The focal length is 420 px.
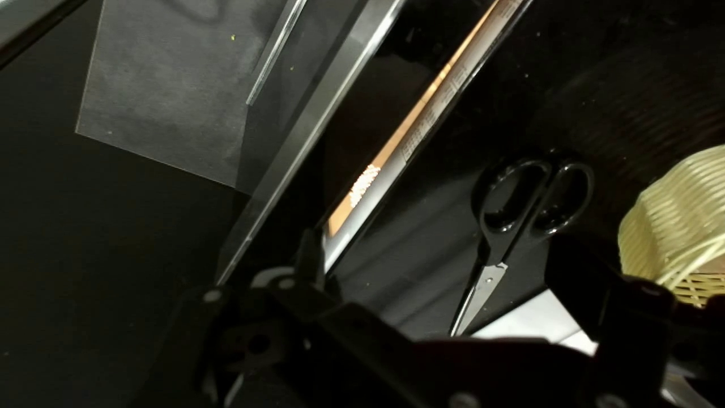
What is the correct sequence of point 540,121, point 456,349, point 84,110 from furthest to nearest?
1. point 84,110
2. point 540,121
3. point 456,349

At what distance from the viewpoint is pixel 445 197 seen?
0.21m

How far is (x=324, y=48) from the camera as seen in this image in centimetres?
23.2

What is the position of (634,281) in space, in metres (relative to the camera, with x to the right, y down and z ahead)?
(0.080, 0.023, 0.122)

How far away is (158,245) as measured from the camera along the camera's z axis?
0.45 metres

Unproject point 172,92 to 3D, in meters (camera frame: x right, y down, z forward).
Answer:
(-0.223, -0.131, 0.486)

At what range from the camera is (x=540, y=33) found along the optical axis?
163mm

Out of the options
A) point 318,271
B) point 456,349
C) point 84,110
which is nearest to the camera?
point 456,349

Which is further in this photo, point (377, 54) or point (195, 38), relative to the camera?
point (195, 38)

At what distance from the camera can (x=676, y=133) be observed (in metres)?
0.20

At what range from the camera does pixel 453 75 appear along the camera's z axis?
0.18 metres

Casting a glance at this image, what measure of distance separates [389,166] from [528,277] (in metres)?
0.13

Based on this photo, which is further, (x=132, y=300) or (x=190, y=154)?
(x=190, y=154)

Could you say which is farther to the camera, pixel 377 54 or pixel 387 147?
pixel 387 147

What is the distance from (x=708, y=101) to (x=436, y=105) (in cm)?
12.7

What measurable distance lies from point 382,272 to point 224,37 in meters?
0.34

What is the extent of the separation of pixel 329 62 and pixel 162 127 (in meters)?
0.39

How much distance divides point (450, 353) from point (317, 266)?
0.05 metres

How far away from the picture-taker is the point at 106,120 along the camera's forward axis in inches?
19.56

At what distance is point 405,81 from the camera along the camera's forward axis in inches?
6.70

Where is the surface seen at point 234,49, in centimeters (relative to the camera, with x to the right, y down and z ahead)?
(-14.3, -17.3, 46.4)

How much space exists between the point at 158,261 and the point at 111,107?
0.20 m

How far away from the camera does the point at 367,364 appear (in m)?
0.08
